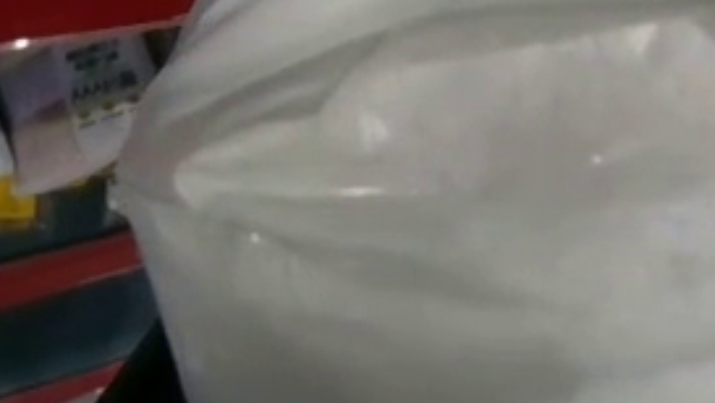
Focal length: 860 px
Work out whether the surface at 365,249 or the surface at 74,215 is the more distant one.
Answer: the surface at 74,215
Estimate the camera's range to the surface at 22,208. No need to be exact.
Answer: 28 in
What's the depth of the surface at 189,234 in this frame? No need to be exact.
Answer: 3 in
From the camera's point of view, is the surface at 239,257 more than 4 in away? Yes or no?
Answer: no
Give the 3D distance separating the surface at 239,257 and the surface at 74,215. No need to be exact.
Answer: 27 in
